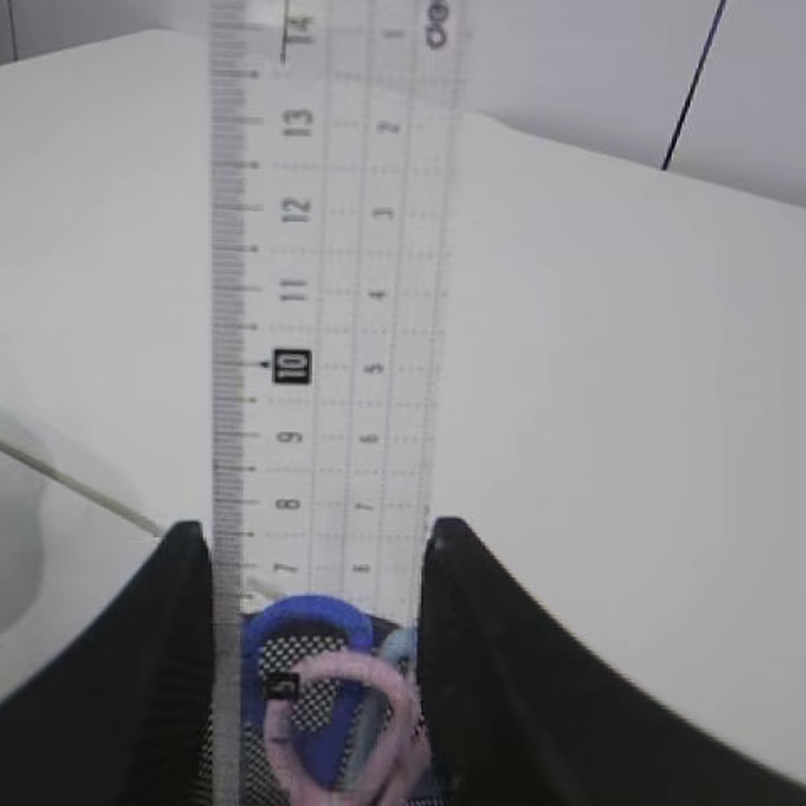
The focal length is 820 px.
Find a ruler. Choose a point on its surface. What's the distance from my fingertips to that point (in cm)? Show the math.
Where the fingertips would meet: at (313, 544), depth ≈ 12.1 cm
Ruler: at (334, 91), depth ≈ 9.6 cm
Forward = object depth - fingertip depth = 9.6 - 12.1 = -2.5 cm
Right of the fingertips ≈ 0.3 cm
Down from the fingertips ≈ -5.8 cm
Distance = sqrt(forward^2 + right^2 + down^2) = sqrt((-2.5)^2 + 0.3^2 + (-5.8)^2) = 6.3 cm
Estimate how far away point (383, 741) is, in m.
0.12
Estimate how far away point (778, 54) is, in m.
0.64
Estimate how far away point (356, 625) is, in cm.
11.5
